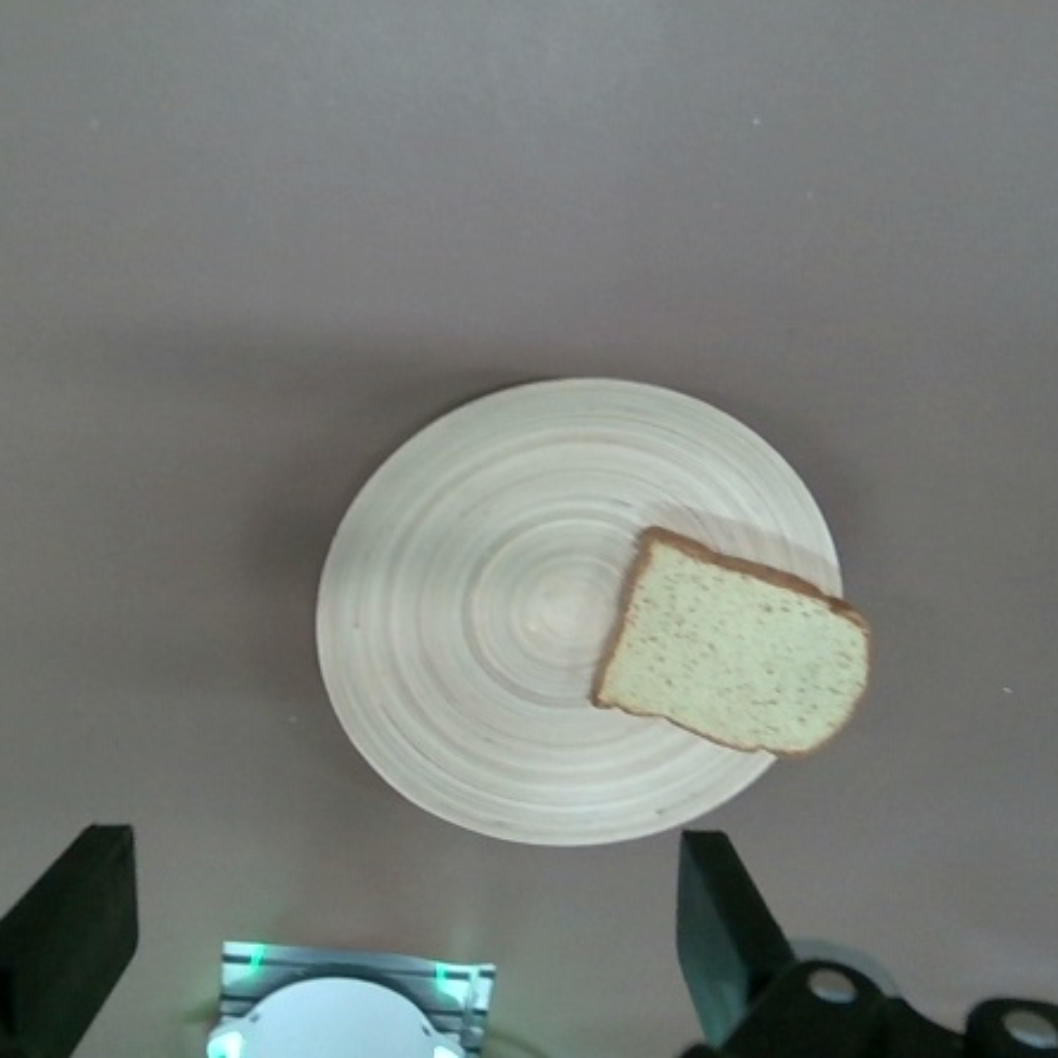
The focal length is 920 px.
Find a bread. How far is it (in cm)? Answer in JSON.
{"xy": [729, 648], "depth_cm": 52.4}
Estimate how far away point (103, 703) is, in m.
0.579
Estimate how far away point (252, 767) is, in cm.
59.9
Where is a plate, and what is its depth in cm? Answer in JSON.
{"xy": [480, 553], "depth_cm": 53.5}
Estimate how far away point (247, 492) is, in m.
0.534
